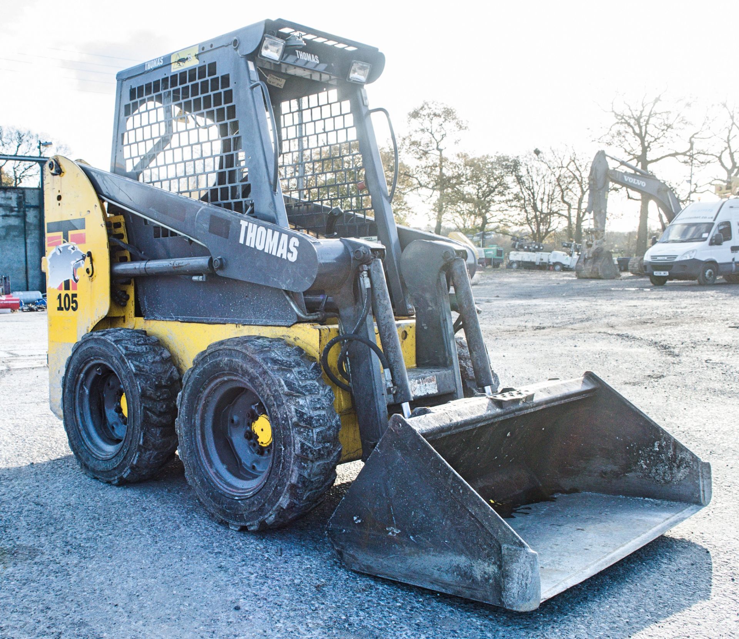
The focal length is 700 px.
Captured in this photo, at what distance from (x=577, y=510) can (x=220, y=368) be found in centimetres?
202

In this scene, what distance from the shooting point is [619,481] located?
3.83 metres

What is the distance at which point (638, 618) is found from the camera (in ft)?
8.94

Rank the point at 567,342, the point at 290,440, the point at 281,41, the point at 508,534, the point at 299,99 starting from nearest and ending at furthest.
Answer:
1. the point at 508,534
2. the point at 290,440
3. the point at 281,41
4. the point at 299,99
5. the point at 567,342

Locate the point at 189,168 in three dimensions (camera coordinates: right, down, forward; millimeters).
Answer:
(-1192, -995, 4613)

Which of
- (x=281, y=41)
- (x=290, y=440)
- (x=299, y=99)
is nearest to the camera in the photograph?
(x=290, y=440)

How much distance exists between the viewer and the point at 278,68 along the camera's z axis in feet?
14.8

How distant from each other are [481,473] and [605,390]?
0.84m

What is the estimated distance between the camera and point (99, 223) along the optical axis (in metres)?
4.81

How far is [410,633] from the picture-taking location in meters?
2.62

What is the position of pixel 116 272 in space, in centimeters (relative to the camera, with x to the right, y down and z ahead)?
(-173, -32, 479)

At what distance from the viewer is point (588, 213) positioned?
1149 inches

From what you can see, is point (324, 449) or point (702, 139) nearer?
point (324, 449)

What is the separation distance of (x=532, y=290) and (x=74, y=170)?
2015 cm

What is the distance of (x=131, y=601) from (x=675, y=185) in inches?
1720

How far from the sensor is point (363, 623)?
106 inches

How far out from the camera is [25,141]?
43.6 metres

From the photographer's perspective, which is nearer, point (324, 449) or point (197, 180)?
point (324, 449)

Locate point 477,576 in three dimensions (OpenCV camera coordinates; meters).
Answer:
(0.42, 0.99, 2.69)

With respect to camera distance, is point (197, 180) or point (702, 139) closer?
point (197, 180)

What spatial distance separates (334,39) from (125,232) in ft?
6.44

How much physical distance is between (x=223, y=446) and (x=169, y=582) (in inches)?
38.7

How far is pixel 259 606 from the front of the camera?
2828 mm
